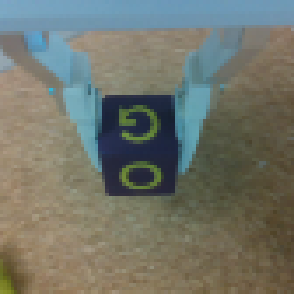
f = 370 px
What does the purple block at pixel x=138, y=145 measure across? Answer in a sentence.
The purple block at pixel x=138, y=145 measures 4 centimetres across.

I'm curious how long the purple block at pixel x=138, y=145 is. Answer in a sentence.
Along its longest axis, the purple block at pixel x=138, y=145 measures 5 centimetres.

